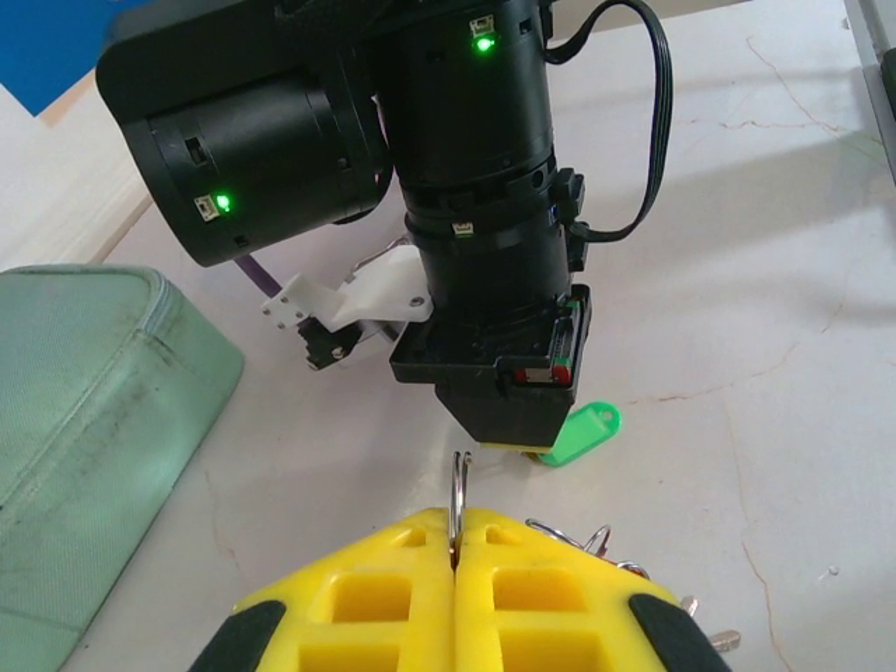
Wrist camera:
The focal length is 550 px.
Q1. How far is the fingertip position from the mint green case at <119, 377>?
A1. roughly 0.297 metres

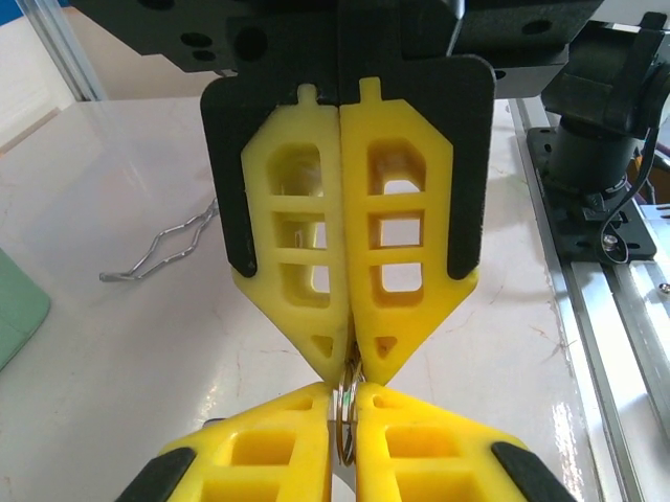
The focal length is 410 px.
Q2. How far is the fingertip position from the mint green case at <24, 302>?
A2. roughly 0.347 metres

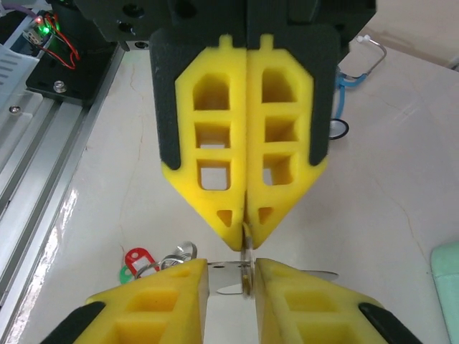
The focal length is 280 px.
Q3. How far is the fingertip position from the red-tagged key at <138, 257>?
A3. roughly 0.186 metres

